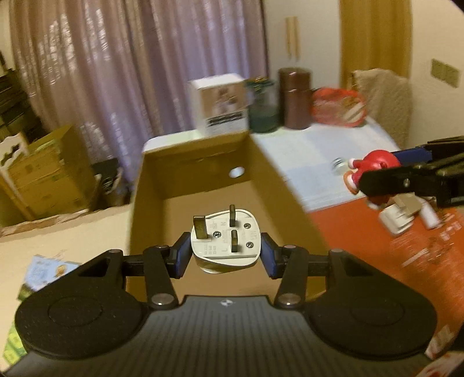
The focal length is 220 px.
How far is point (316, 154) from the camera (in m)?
0.56
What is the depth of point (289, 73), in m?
0.58
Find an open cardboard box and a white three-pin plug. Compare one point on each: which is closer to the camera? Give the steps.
Open cardboard box: pixel (150, 185), depth ≈ 40.0 cm
White three-pin plug: pixel (224, 242), depth ≈ 13.8 cm
Compare the depths: 13.8 < 40.0
Closer: white three-pin plug
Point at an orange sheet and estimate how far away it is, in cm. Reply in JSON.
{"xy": [362, 246], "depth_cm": 32.5}
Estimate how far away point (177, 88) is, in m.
1.35
